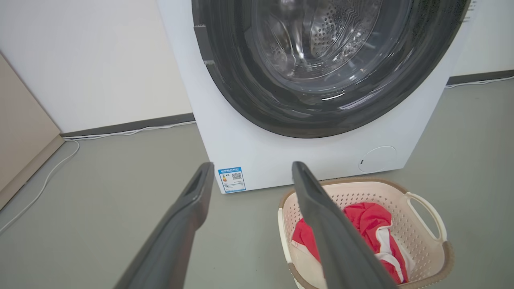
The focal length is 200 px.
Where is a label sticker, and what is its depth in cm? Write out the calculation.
Position in the image: (231, 175)
Endpoints: (222, 182), (243, 177)
Apparent span = √((243 − 222)² + (182 − 177)²) = 22 px
Real span ≈ 6.7 cm
Depth = focal length × real span / apparent span = 200 × 6.7 / 22 = 60.9 cm
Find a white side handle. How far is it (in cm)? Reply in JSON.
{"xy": [411, 196], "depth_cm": 42.1}
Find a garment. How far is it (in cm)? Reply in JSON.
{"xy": [368, 216], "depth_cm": 46.3}
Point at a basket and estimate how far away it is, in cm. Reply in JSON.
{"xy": [350, 191], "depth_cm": 50.2}
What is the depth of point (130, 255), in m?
0.528
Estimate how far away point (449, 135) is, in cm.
79.5
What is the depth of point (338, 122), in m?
0.471
